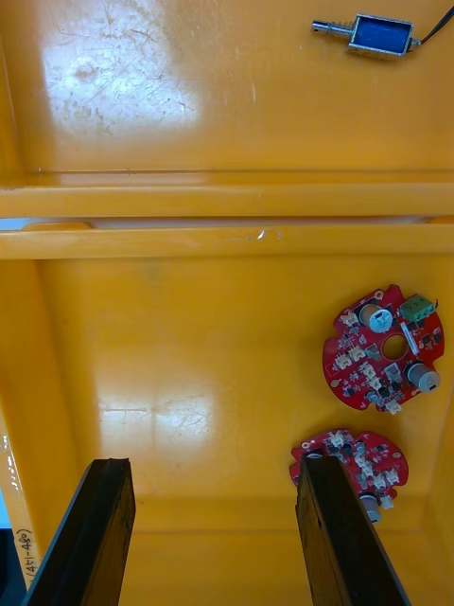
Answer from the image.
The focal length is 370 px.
is the camera less than 600 millimeters away from pixel x=132, y=292
Write 1 for yes and 0 for no. 1
Work out how far pixel x=230, y=335 is from the camera's viewpoint. Use millimeters. Leave out the unit. 271
Which of these two is further from the camera: pixel x=152, y=43, pixel x=127, y=420? pixel x=127, y=420
How much distance separates the camera from pixel x=378, y=138 in millimeters? Leave out the unit. 226
Of the two, pixel x=415, y=496 and pixel x=159, y=239, which one is farther back? pixel x=415, y=496
